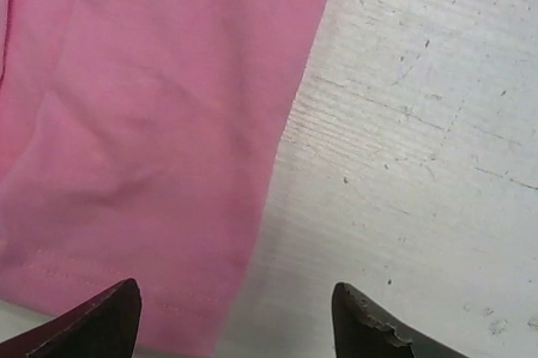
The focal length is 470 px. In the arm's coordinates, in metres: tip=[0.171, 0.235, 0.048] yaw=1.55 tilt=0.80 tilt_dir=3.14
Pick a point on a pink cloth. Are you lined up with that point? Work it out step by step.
Pink cloth: pixel (138, 110)
Spot straight below the gripper: (239, 279)
Error right in the picture: about -0.038 m
Error up in the picture: about 0.063 m
Picture right, in the arm's axes = (cos(yaw), sin(yaw)) = (cos(1.55), sin(1.55)) = (0.021, 1.000)
Picture up, in the arm's axes = (-sin(yaw), cos(yaw)) = (-1.000, 0.021)
Move = error right * picture right + error up * picture up = -0.038 * (0.021, 1.000) + 0.063 * (-1.000, 0.021) = (-0.064, -0.037) m
New position = tip + move = (0.171, 0.235) + (-0.064, -0.037) = (0.107, 0.198) m
Length of the move = sqrt((-0.064)^2 + (-0.037)^2) = 0.074 m
Lined up (within 0.02 m)? 0.074 >= 0.02, so no
